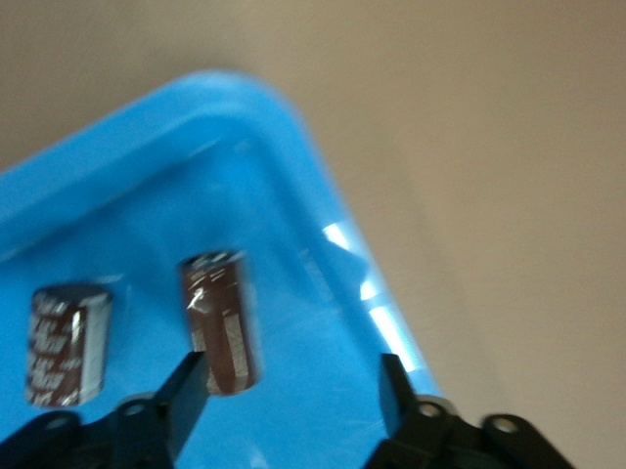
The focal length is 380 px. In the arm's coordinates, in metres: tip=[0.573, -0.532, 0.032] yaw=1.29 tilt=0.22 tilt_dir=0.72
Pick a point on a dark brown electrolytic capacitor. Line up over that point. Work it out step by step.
Dark brown electrolytic capacitor: pixel (211, 274)
Spot straight below the gripper: (284, 347)
Offset right in the picture: about -0.029 m
Offset up in the picture: about 0.053 m
Picture right, in the arm's axes = (cos(yaw), sin(yaw)) = (cos(1.29), sin(1.29)) = (0.277, 0.961)
Picture up, in the arm's axes = (-sin(yaw), cos(yaw)) = (-0.961, 0.277)
Move = offset right * picture right + offset up * picture up = -0.029 * (0.277, 0.961) + 0.053 * (-0.961, 0.277) = (-0.059, -0.013) m
New position = tip + move = (0.573, -0.532) + (-0.059, -0.013) = (0.514, -0.545) m
Distance to move = sqrt((-0.059)^2 + (-0.013)^2) = 0.060 m
Lined up already (within 0.02 m)? 0.060 >= 0.02, so no
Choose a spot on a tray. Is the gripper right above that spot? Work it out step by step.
Tray: pixel (207, 165)
Spot straight below the gripper: (284, 347)
Offset right in the picture: about -0.030 m
Offset up in the picture: about 0.093 m
Picture right, in the arm's axes = (cos(yaw), sin(yaw)) = (cos(1.29), sin(1.29)) = (0.277, 0.961)
Picture up, in the arm's axes = (-sin(yaw), cos(yaw)) = (-0.961, 0.277)
Move = offset right * picture right + offset up * picture up = -0.030 * (0.277, 0.961) + 0.093 * (-0.961, 0.277) = (-0.098, -0.003) m
New position = tip + move = (0.573, -0.532) + (-0.098, -0.003) = (0.475, -0.535) m
Distance to move = sqrt((-0.098)^2 + (-0.003)^2) = 0.098 m
Lined up (within 0.02 m)? 0.098 >= 0.02, so no
